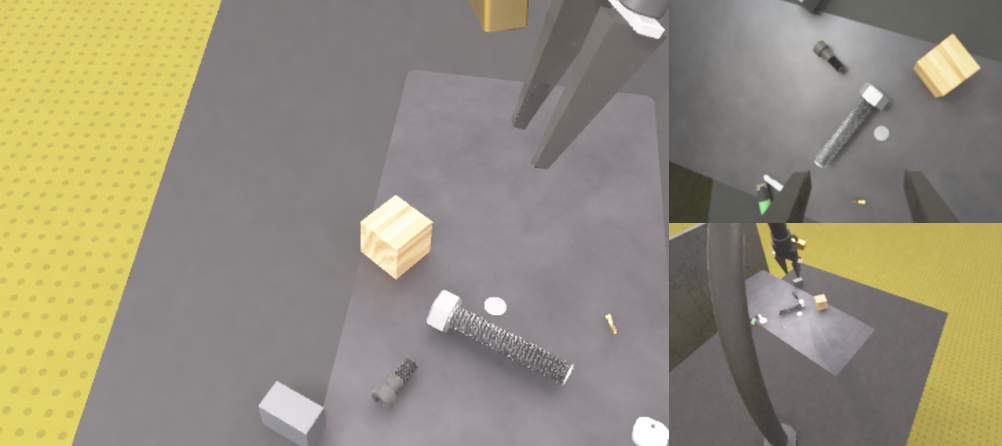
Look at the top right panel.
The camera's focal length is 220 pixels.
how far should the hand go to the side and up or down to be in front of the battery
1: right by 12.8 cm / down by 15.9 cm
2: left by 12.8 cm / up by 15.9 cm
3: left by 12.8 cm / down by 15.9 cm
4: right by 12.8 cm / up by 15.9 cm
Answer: 3
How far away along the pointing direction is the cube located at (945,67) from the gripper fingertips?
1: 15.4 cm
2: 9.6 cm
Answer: 1
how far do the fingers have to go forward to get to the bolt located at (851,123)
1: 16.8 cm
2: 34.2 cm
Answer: 1
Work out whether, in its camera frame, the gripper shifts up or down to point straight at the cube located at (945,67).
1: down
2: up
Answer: 2
